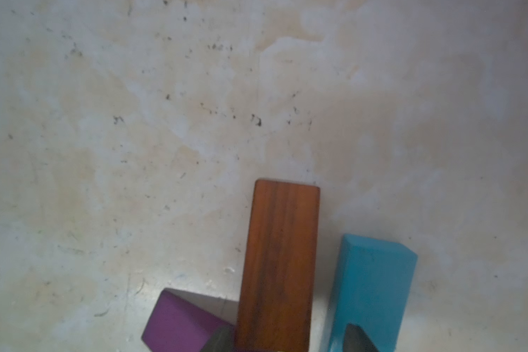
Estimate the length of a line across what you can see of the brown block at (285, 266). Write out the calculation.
Physical size ≈ 2.8 cm
Edge pixels: (244, 263), (314, 269)
Apparent size = √((314 − 244)² + (269 − 263)²) = 70 px
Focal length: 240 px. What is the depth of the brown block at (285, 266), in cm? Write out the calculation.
Distance = focal length × physical size ÷ apparent size = 240 × 2.8 ÷ 70 = 9.6 cm
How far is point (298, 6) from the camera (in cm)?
9.9
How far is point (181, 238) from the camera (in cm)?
11.3
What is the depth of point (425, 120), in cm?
10.5
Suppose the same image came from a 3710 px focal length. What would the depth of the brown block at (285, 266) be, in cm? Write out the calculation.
Distance = focal length × physical size ÷ apparent size = 3710 × 2.8 ÷ 70 = 148.4 cm
